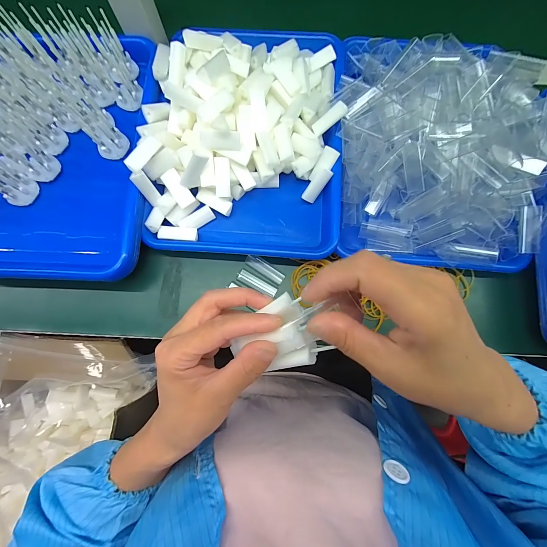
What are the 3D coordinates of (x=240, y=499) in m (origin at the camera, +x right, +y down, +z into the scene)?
(-0.024, 0.166, 0.205)

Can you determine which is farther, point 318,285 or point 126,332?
point 126,332

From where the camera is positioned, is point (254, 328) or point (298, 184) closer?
point (254, 328)

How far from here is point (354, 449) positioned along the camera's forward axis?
0.252 m

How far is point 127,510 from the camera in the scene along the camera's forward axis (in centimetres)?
24.1

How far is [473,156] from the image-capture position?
300mm

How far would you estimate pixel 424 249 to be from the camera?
1.125 feet

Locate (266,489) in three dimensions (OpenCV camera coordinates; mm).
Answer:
(-5, 163, 212)

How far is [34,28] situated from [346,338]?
1.637ft

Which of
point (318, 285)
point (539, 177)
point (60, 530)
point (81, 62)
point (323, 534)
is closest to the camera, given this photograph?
point (318, 285)

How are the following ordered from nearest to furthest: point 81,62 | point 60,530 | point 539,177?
point 60,530
point 539,177
point 81,62

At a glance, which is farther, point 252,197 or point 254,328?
point 252,197

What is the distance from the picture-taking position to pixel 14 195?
0.340 meters

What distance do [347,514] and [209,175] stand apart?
0.344m

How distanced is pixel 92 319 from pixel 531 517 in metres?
0.479

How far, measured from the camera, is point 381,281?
138 millimetres

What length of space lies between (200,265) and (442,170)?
31.1 centimetres

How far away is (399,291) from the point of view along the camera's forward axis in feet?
0.450

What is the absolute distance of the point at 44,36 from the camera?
341 mm

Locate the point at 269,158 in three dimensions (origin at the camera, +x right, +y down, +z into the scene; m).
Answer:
(-0.004, -0.136, 0.330)

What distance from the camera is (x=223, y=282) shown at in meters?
0.359

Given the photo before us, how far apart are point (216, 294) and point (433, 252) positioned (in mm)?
273

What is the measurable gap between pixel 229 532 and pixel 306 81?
0.461m
